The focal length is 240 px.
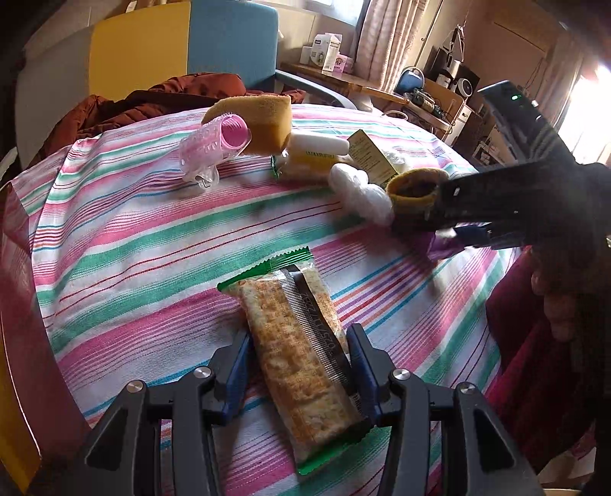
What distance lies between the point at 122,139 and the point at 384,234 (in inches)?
14.21

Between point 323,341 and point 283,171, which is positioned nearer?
point 323,341

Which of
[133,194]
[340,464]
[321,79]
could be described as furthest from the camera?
[321,79]

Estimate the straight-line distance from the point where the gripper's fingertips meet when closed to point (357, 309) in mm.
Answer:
42

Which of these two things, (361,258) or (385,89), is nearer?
(361,258)

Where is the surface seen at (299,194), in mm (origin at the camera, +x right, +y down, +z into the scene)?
(-1, -67, 212)

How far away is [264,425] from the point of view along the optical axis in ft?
0.311

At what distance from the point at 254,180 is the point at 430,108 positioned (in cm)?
176.1

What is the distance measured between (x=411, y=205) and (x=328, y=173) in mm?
92

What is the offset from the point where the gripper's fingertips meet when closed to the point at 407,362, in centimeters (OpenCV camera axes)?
(6.8, 2.6, 0.0)

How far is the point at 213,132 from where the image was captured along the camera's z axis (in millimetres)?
155

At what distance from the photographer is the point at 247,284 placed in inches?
4.53

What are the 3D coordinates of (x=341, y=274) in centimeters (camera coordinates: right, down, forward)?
(2.9, 0.5, 16.4)

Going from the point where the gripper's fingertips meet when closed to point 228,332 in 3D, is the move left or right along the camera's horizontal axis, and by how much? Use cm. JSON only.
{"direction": "left", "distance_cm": 3.9}

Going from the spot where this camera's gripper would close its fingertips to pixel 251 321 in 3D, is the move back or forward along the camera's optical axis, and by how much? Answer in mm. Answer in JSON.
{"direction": "back", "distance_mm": 24}

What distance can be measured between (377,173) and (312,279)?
15.9 centimetres

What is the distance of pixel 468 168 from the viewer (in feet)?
1.583

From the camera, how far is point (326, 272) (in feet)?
0.532

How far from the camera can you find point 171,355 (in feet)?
0.341

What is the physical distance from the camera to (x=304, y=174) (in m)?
0.216

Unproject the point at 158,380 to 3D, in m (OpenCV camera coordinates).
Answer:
(-0.072, 0.058, 0.093)

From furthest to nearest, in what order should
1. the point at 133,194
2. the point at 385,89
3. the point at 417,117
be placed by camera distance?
the point at 417,117
the point at 385,89
the point at 133,194

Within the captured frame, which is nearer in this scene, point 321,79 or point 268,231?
point 268,231

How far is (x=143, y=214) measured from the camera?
157 mm

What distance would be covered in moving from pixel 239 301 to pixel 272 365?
3.6 cm

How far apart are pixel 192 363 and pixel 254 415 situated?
0.133 feet

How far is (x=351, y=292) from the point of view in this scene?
0.513 feet
